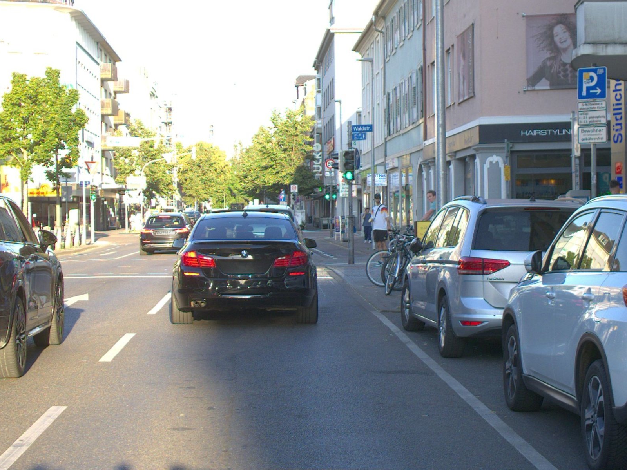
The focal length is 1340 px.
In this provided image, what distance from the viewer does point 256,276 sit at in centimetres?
1615

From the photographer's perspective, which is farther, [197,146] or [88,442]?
[197,146]

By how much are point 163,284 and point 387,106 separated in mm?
46111

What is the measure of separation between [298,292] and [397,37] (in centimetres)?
5004

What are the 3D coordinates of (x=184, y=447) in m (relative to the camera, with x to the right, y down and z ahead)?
(-0.83, 1.36, 8.63)

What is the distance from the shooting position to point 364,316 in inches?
736

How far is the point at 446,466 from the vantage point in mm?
8105

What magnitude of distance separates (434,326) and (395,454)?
8.07 meters

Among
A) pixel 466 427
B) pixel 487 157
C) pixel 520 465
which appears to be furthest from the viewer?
pixel 487 157

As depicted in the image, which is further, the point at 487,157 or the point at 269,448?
the point at 487,157

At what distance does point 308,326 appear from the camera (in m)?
17.1

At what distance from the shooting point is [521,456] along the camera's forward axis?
837cm

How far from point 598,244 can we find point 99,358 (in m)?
6.64

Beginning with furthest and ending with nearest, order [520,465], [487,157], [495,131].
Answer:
[487,157] > [495,131] > [520,465]

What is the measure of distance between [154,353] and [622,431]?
295 inches

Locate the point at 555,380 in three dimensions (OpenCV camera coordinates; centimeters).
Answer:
(160, 95, 891)

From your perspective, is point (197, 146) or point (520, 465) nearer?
point (520, 465)

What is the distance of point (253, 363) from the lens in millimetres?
13450

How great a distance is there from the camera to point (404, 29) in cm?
6217

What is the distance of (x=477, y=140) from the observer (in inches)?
1606

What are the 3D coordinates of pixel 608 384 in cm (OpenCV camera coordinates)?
(161, 81, 738)

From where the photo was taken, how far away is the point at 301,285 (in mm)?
16286

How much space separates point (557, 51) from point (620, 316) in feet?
103
